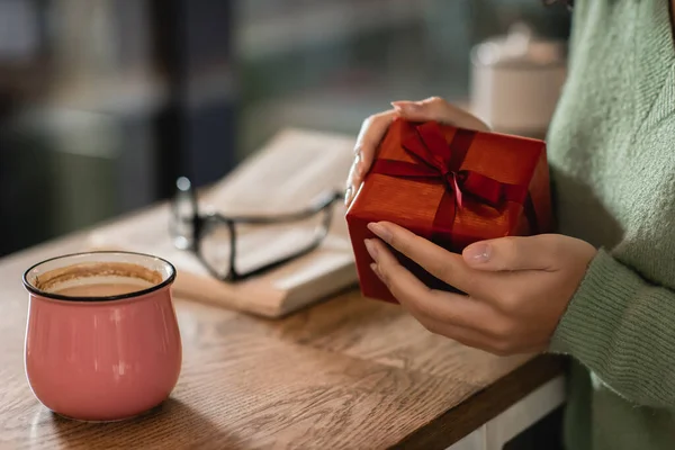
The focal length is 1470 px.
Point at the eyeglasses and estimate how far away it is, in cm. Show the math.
Position in the image: (246, 235)
Edges: (172, 235), (327, 233)
Size in pixels = √((327 − 172)² + (235 − 233)²) = 155 px
True size ≈ 12.7 cm
Depth = focal length × true size / size in pixels = 1470 × 12.7 / 155 = 120.4 cm
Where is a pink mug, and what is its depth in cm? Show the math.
Position in the image: (102, 338)
Edges: (100, 421), (105, 252)
Size in pixels = √((105 − 100)² + (421 − 252)²) = 169 px
True size ≈ 10.2 cm
Depth = focal length × true size / size in pixels = 1470 × 10.2 / 169 = 88.7 cm
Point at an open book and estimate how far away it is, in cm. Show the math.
Position in the image: (259, 195)
Edges: (92, 246), (342, 188)
Size in pixels = √((342 − 92)² + (246 − 188)²) = 257 px
True size ≈ 21.6 cm
Depth = focal length × true size / size in pixels = 1470 × 21.6 / 257 = 123.5 cm
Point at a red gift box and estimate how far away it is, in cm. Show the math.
Position in the image: (450, 191)
Edges: (347, 221), (547, 167)
Size in pixels = √((547 − 347)² + (221 − 167)²) = 207 px
True size ≈ 13.4 cm
Depth = focal length × true size / size in pixels = 1470 × 13.4 / 207 = 95.2 cm
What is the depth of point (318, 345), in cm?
102.9
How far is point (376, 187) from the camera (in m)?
0.952
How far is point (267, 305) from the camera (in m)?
1.077
